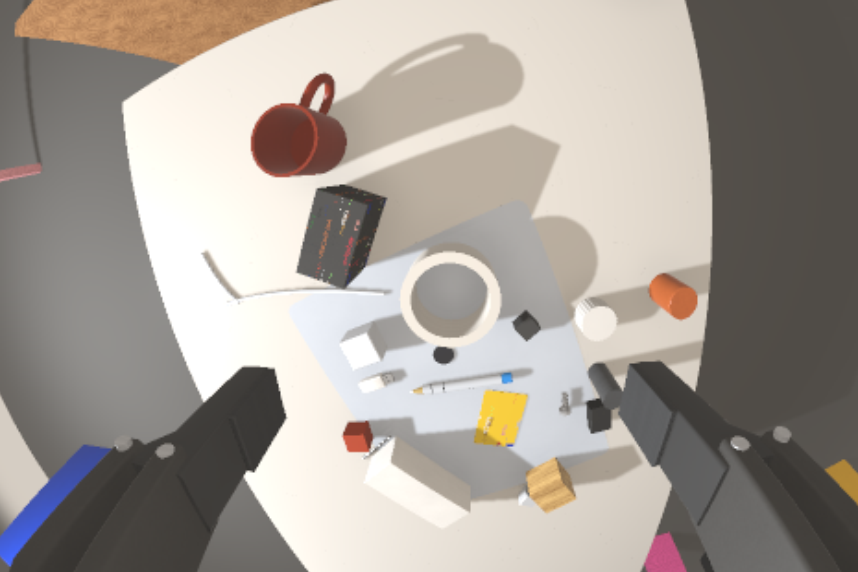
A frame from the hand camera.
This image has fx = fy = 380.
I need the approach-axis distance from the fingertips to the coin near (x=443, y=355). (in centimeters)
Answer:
29.8 cm
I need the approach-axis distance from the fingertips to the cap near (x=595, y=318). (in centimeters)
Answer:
26.4 cm
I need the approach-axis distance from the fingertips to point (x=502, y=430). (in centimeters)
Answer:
30.0 cm
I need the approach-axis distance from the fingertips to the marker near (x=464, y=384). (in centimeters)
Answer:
28.9 cm
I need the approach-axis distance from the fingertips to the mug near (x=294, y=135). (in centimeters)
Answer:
29.4 cm
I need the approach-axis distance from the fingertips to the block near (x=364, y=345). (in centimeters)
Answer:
26.7 cm
